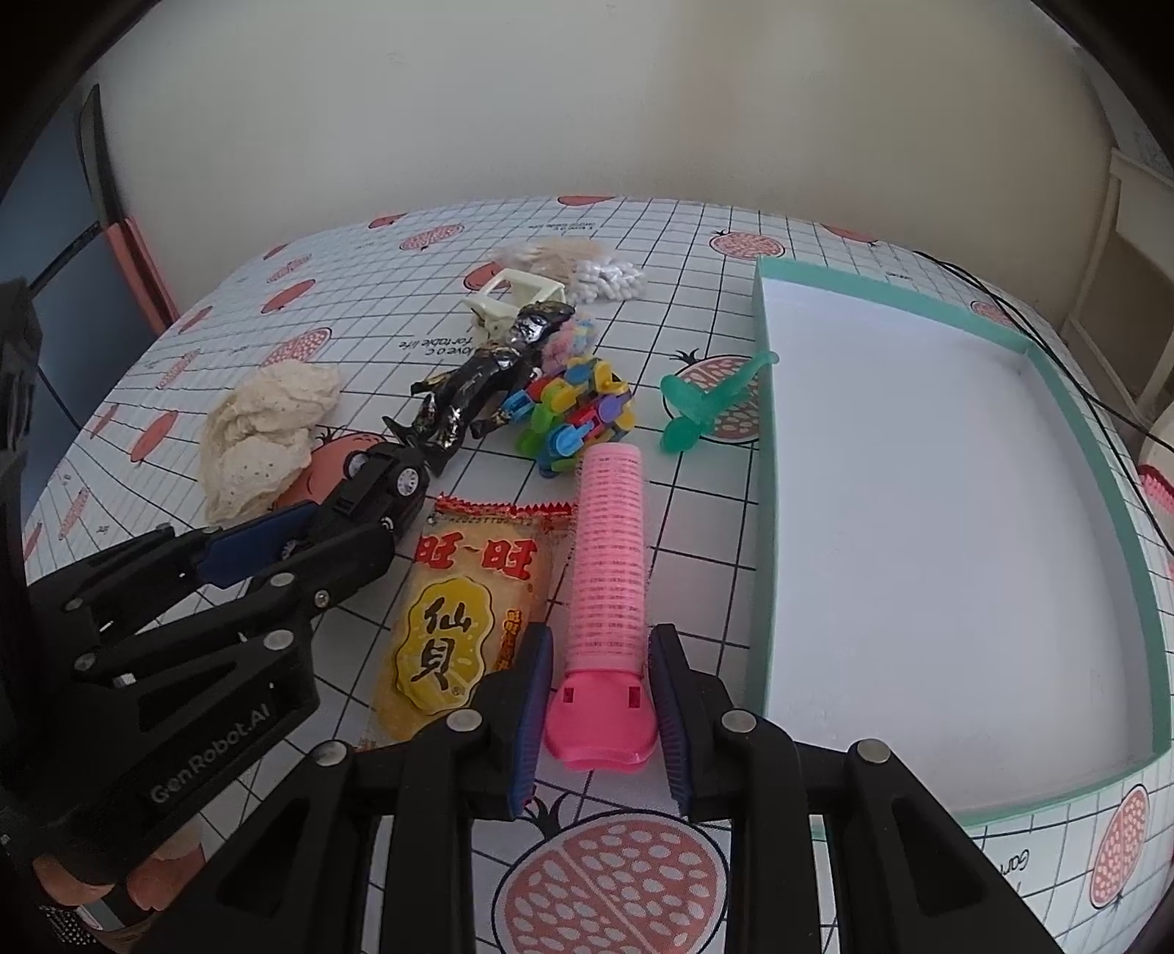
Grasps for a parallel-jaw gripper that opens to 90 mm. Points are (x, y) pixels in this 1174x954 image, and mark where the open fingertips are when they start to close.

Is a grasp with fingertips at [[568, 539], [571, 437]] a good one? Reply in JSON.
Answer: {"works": false, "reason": "misses"}

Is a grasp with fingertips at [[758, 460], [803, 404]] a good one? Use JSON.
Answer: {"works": false, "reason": "misses"}

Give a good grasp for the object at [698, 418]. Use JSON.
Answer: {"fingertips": [[638, 433], [736, 442]]}

